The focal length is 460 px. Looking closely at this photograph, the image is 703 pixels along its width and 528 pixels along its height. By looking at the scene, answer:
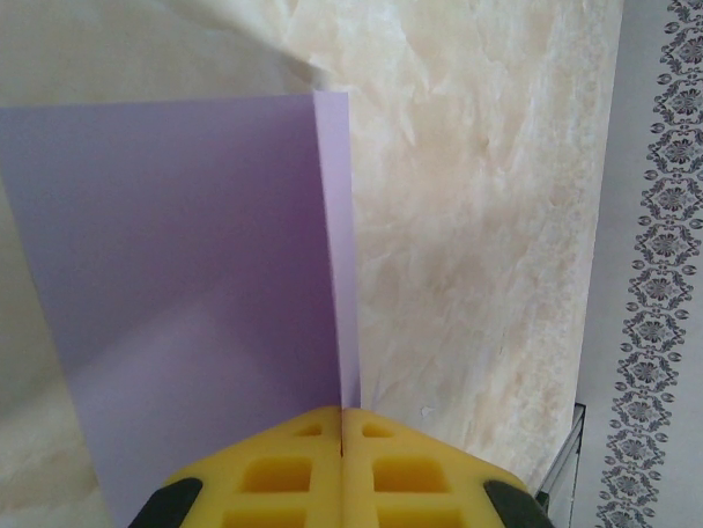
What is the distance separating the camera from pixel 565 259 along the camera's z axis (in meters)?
0.47

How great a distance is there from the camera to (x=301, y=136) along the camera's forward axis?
13.9 centimetres

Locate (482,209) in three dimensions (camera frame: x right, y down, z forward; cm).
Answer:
(7.9, -3.3, 27.5)

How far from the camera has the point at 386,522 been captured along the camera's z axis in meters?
0.06

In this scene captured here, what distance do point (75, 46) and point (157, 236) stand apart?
0.141 feet

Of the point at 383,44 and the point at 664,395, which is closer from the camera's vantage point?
the point at 383,44

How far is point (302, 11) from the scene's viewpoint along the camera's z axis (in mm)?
140

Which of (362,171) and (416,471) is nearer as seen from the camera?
(416,471)

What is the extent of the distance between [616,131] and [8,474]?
710 millimetres

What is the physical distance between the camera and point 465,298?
10.70 inches

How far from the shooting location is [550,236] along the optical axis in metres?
0.41

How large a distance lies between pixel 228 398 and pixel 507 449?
1.071ft

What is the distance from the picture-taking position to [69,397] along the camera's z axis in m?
0.10

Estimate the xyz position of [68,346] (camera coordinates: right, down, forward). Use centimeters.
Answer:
(-6.2, 1.8, 9.7)

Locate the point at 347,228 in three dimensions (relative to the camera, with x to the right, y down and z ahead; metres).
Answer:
(-0.002, -0.013, 0.169)

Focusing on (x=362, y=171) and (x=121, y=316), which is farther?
(x=362, y=171)

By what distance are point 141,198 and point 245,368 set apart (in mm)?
59

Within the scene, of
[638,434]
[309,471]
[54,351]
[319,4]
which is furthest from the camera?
[638,434]

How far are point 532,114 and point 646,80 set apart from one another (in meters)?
0.39

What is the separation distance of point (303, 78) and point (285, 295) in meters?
0.07

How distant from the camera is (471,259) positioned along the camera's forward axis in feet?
0.89

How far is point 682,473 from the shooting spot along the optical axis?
2.053 feet

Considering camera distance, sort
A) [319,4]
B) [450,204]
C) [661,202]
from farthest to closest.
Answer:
[661,202]
[450,204]
[319,4]
